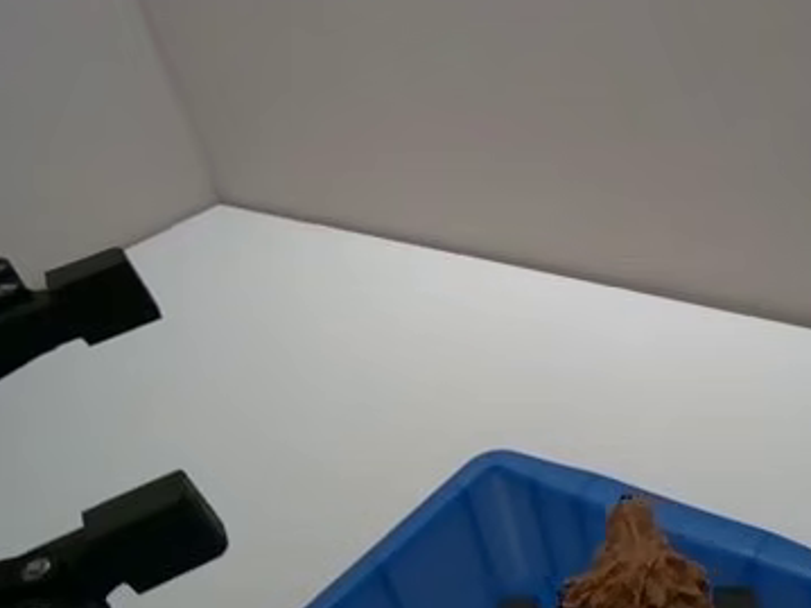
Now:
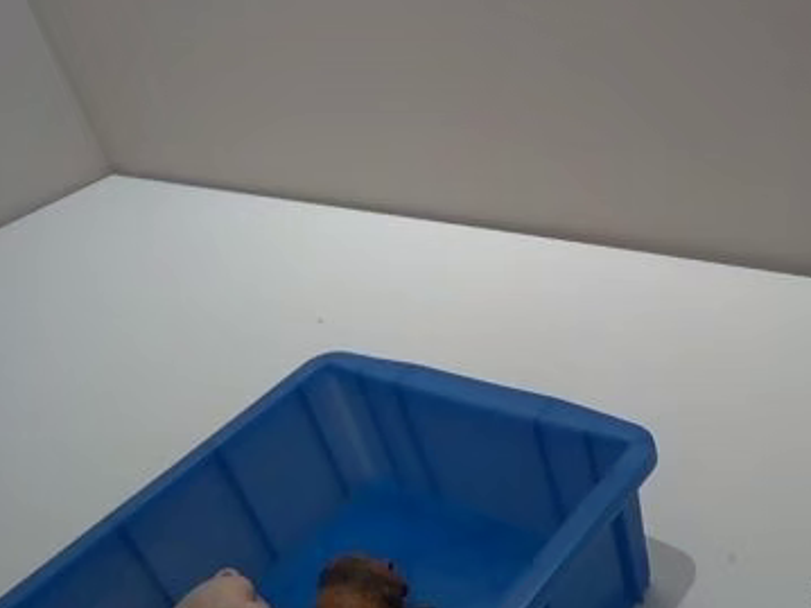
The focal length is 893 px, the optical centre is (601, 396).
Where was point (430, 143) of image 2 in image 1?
[567, 195]
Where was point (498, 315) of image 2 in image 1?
[646, 391]
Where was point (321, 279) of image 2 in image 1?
[448, 336]
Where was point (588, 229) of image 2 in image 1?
[738, 296]
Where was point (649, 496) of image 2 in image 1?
out of view
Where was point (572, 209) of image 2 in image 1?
[722, 273]
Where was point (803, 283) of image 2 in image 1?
out of view
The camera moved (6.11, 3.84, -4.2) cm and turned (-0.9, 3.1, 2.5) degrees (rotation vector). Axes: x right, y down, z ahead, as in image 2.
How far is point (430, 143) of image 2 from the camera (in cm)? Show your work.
In image 1: (567, 195)
Lens distortion: small
Corrected for the turn = (567, 195) rotated by (0.9, -3.1, -2.5) degrees = (509, 182)
Shift in x = 509 - 430 = 79 px
Pixels from centre = 509 - 601 = -92 px
Depth = (focal length * move right - pixels from centre * move ahead) / shift = (893 * 6.11 - (-92) * (-4.2)) / 79 = (5456.23 - 386.4) / 79 = 5069.83 / 79 = 64.2 cm
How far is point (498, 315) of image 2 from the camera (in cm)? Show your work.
In image 1: (646, 391)
Lens distortion: small
Corrected for the turn = (646, 391) rotated by (0.9, -3.1, -2.5) degrees = (597, 376)
Shift in x = 597 - 498 = 99 px
Pixels from centre = 597 - 601 = -4 px
Depth = (focal length * move right - pixels from centre * move ahead) / shift = (893 * 6.11 - (-4) * (-4.2)) / 99 = (5456.23 - 16.8) / 99 = 5439.43 / 99 = 54.9 cm
